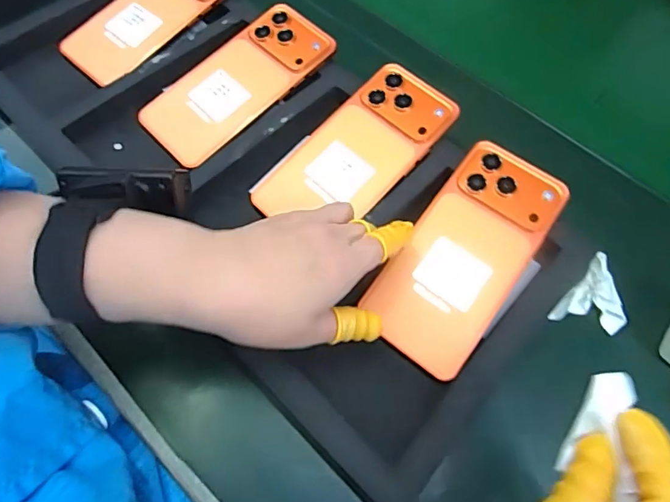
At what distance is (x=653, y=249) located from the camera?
36.8cm

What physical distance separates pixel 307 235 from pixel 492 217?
5.75 inches

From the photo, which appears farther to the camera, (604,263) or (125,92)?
(125,92)

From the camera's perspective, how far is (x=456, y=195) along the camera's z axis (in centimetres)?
34.4

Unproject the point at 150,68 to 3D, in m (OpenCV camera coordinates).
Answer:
(-0.157, -0.156, 0.404)

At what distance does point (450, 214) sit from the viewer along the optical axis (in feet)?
1.118

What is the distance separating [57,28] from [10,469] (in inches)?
14.85

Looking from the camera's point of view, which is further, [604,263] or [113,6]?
[113,6]

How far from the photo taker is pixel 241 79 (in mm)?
394

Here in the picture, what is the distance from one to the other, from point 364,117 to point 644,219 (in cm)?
24.0

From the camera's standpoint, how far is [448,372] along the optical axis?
1.009ft

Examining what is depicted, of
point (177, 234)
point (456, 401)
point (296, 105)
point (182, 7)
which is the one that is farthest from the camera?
point (182, 7)

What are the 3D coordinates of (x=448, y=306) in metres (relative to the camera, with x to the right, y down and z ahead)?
(0.075, 0.035, 0.320)

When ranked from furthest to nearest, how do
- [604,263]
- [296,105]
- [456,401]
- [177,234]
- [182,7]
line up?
[182,7]
[296,105]
[604,263]
[456,401]
[177,234]

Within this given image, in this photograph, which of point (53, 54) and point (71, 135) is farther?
point (53, 54)

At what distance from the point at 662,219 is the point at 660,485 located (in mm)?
260

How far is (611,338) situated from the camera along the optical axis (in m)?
0.339

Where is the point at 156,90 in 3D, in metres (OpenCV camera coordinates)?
(-0.150, -0.136, 0.403)

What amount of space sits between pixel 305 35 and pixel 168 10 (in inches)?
5.30

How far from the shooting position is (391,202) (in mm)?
348

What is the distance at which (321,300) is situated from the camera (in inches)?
10.08

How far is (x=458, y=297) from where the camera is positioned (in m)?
0.320

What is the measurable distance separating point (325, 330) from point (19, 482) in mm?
143
